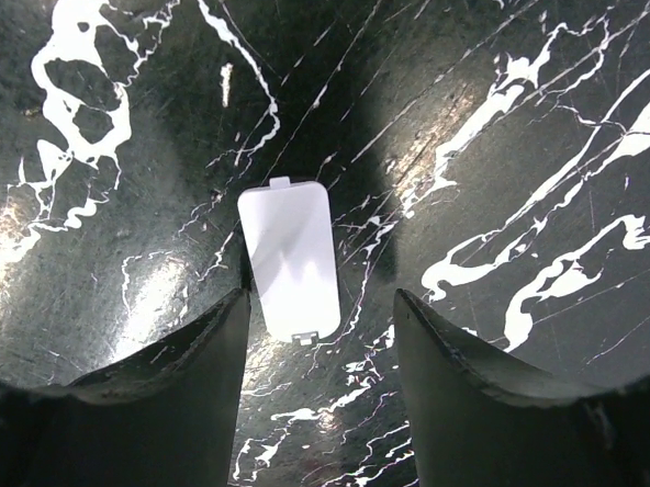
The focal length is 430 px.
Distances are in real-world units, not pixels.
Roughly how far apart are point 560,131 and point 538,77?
1.9 cm

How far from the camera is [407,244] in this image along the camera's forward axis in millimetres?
147

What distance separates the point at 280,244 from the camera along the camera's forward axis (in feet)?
0.466

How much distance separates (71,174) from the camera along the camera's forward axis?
12.3 centimetres

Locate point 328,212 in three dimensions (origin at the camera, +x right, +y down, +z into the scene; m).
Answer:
(0.001, -0.010, 0.136)

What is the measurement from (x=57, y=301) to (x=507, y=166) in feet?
0.520

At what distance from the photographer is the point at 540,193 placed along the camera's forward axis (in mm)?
138

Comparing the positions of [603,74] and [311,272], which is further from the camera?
[311,272]

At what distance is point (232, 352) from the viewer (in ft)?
0.388

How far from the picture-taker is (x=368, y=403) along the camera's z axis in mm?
202

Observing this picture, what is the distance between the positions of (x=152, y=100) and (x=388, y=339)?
0.402 ft

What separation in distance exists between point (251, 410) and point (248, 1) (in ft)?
0.550

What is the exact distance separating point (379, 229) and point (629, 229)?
0.091 metres

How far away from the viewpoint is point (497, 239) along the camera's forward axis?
14.9 centimetres

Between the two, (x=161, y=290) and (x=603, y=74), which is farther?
(x=161, y=290)

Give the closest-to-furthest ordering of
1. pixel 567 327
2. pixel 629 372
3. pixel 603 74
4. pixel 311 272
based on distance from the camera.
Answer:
pixel 603 74
pixel 311 272
pixel 567 327
pixel 629 372

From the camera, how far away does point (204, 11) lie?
0.332 ft

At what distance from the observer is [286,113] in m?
0.117

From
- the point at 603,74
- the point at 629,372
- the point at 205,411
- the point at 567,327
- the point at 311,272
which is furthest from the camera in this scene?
the point at 629,372

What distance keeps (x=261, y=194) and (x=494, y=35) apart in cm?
7.6

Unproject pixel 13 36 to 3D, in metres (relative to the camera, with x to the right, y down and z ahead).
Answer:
(-0.074, -0.049, 0.101)

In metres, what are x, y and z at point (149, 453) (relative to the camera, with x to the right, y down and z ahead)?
(-0.026, 0.031, 0.064)

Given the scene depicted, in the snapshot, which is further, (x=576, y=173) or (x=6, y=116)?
(x=576, y=173)
